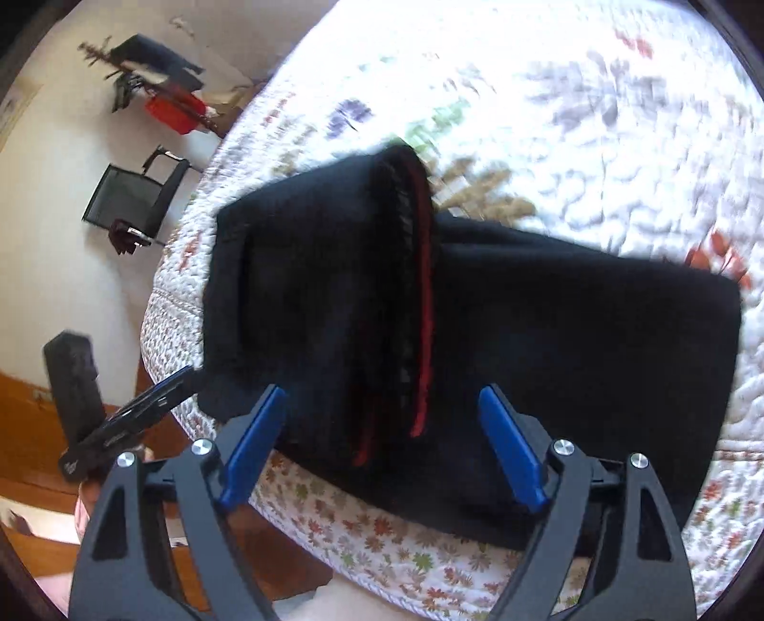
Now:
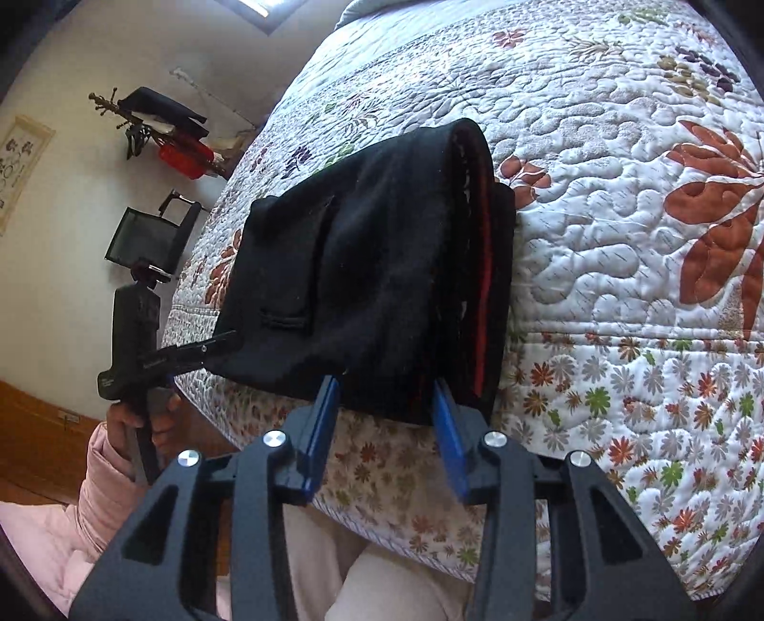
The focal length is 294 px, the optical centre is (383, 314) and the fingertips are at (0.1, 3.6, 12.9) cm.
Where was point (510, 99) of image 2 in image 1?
[689, 137]
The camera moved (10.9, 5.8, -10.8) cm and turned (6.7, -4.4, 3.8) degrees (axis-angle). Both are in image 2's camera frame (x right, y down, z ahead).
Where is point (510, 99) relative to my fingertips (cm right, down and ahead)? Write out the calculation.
Same point in image 1: (689, 137)
Lens distortion: too large to triangulate
Depth ≈ 19.2 cm
Right of the camera ≈ 11.3 cm
Down from the camera ≈ -19.2 cm
From the fingertips = (right, down, depth) − fingertips = (11.3, -19.2, 19.2) − (0.1, 3.6, 12.9) = (11.2, -22.8, 6.3) cm
Would closing now pinch that exact spot? no
